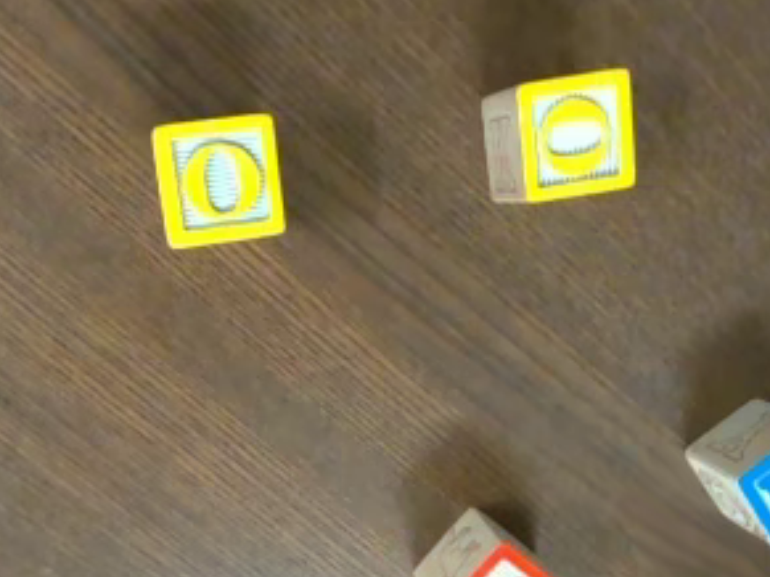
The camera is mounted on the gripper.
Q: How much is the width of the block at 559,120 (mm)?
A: 37 millimeters.
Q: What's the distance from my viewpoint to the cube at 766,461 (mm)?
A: 250 millimeters.
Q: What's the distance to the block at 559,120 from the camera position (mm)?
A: 220 millimeters.
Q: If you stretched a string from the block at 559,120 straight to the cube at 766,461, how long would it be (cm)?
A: 11.7 centimeters.
